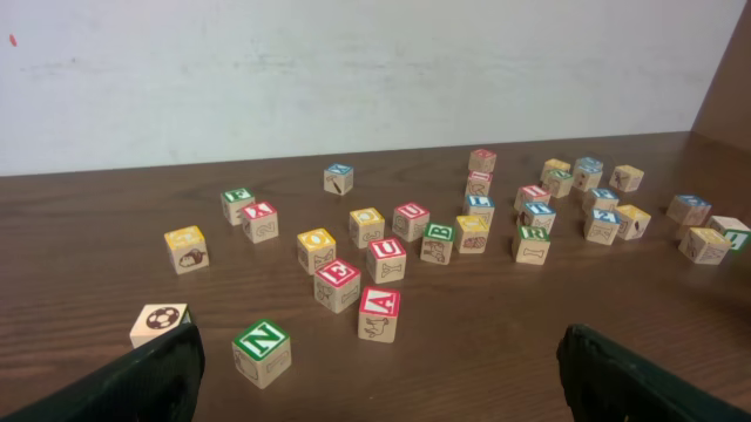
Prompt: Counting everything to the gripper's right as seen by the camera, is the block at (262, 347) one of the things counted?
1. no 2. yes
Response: 1

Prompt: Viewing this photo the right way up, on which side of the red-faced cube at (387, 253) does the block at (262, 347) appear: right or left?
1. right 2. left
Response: 2

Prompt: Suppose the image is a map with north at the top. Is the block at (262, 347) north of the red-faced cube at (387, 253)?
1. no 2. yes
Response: 1

